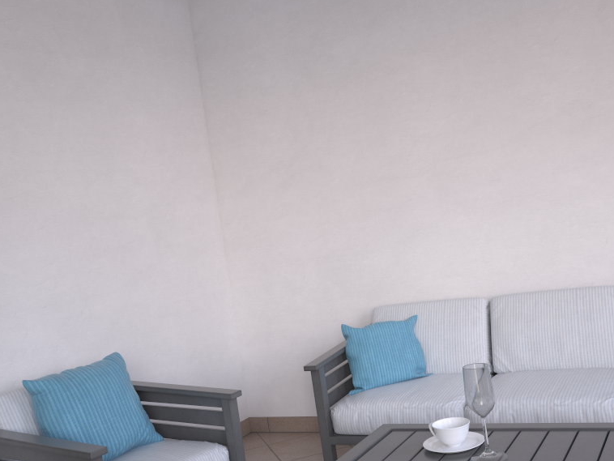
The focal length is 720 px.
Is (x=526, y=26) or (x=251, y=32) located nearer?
(x=526, y=26)

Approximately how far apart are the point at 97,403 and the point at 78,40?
6.30ft

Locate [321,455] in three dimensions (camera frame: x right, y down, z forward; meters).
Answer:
(0.08, 1.24, 3.97)

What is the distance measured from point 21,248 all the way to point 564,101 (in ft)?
8.94

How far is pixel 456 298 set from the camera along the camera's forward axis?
3.94m

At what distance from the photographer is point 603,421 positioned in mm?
2819

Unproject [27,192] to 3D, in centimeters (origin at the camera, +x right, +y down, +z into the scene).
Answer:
(-131, -18, 344)

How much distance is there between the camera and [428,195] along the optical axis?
3977 millimetres

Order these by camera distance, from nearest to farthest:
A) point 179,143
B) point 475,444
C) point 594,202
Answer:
point 475,444 < point 594,202 < point 179,143

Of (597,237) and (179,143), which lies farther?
(179,143)

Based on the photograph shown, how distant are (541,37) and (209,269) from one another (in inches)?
93.4

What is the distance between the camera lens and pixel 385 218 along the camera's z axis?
412 cm

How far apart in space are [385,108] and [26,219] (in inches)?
77.9

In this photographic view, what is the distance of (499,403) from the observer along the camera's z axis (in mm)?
3049

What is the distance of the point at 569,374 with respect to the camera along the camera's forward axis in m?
3.21

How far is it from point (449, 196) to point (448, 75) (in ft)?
2.16

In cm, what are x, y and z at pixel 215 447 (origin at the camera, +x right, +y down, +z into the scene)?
(-38, 92, 308)

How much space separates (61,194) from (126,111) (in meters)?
0.71

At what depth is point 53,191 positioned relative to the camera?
11.7 ft

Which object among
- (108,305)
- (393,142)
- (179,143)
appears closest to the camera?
(108,305)

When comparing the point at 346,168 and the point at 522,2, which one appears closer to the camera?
the point at 522,2

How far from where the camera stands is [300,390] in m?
4.49

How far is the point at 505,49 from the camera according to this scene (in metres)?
3.71
